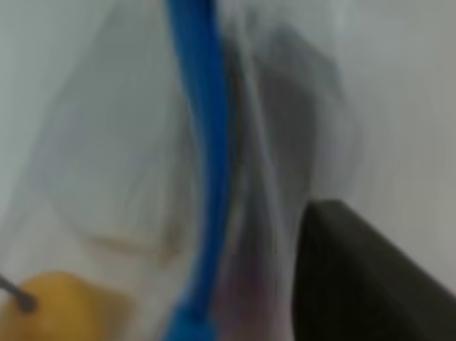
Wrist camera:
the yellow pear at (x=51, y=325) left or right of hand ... left
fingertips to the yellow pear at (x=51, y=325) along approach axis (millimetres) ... 119
